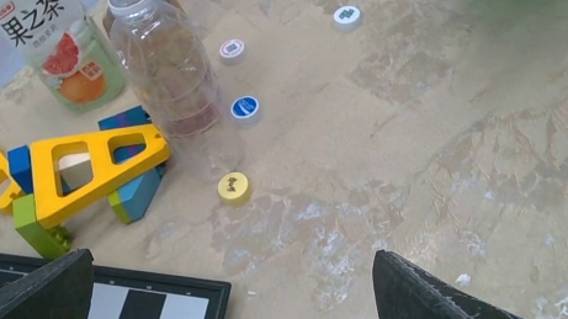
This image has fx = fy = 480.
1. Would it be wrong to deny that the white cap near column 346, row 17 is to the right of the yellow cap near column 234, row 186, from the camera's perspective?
Yes.
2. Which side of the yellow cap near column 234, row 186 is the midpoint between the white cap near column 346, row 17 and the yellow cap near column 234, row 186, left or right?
Right.
